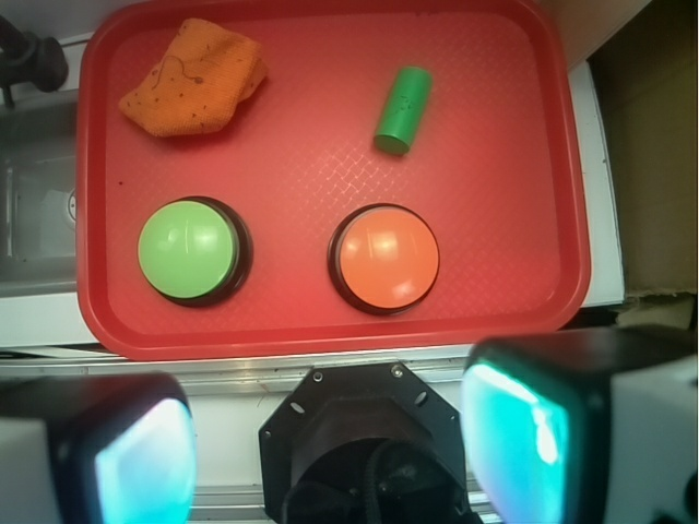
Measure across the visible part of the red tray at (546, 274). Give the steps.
Actual size ≈ 41.6 cm
Edge pixels: (78, 182), (580, 168)
Size in the image = sqrt((580 - 78)^2 + (182 - 168)^2) = 502 px
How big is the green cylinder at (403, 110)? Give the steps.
Actual size ≈ 7.1 cm
Edge pixels: (387, 154), (419, 68)
Size in the image = sqrt((419 - 387)^2 + (154 - 68)^2) = 92 px
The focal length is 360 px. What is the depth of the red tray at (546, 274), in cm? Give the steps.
Distance from the camera = focal length * actual size / size in the image = 360 * 41.6 / 502 = 29.8 cm
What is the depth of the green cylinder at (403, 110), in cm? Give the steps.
Distance from the camera = focal length * actual size / size in the image = 360 * 7.1 / 92 = 27.8 cm
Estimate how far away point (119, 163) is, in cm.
29.5
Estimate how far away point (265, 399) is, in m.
0.288
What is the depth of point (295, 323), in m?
0.290
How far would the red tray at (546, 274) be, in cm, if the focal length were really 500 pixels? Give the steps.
Distance from the camera = focal length * actual size / size in the image = 500 * 41.6 / 502 = 41.4 cm
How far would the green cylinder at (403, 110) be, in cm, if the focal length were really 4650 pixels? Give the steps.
Distance from the camera = focal length * actual size / size in the image = 4650 * 7.1 / 92 = 358.9 cm
